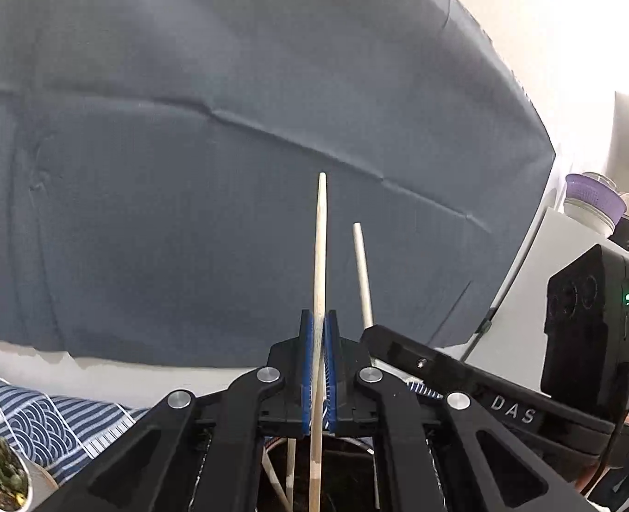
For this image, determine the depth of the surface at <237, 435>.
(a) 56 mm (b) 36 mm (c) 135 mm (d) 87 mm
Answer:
a
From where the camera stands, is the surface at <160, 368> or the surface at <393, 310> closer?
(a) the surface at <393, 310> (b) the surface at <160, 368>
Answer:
b
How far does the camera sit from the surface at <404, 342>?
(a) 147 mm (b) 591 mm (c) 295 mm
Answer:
a
